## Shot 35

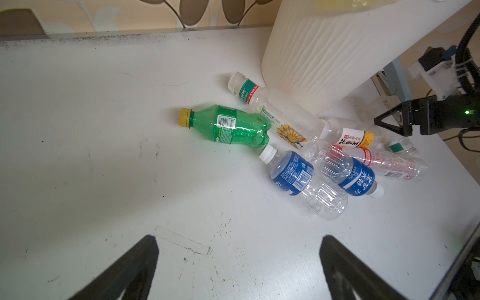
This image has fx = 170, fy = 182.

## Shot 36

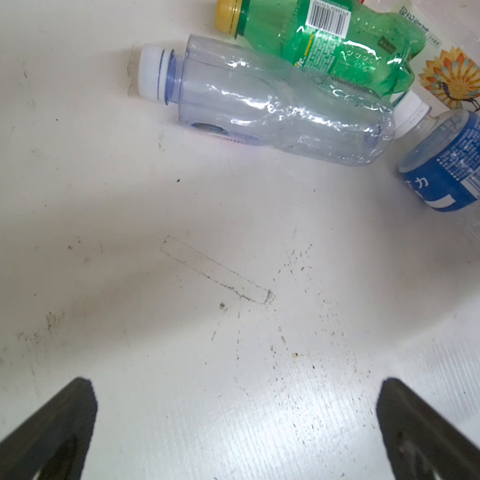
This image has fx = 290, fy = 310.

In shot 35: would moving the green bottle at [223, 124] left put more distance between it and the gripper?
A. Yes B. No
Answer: A. Yes
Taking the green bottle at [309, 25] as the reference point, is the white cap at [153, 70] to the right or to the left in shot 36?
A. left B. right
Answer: A. left
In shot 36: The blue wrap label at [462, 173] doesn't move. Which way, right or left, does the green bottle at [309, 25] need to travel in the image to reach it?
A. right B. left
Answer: A. right
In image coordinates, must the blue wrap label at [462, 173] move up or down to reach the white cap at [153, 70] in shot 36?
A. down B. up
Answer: B. up
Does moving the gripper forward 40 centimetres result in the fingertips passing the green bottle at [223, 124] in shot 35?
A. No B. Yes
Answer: B. Yes
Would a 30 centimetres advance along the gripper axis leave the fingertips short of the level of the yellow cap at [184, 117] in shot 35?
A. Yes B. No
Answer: B. No
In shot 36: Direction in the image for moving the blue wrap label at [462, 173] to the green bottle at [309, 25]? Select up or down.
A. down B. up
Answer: B. up
